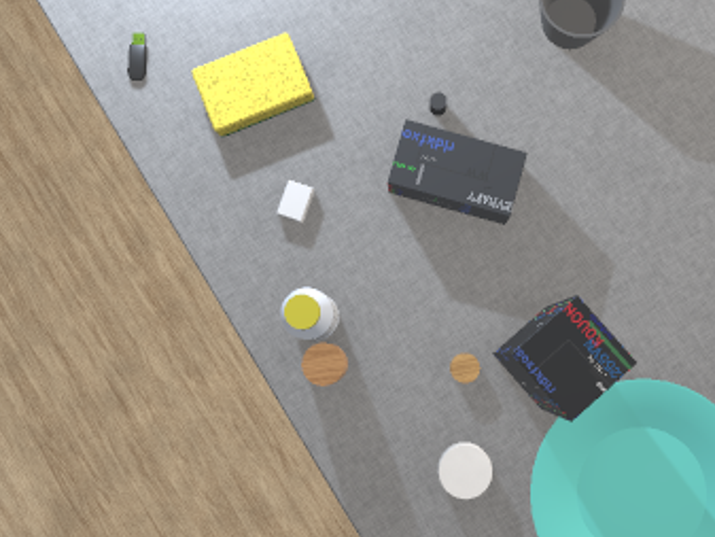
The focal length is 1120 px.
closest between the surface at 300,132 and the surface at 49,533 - the surface at 300,132
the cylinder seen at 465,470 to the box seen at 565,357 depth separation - 186 mm
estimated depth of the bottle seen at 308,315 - 964 mm
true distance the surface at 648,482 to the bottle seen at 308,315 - 369 mm
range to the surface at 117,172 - 2083 mm
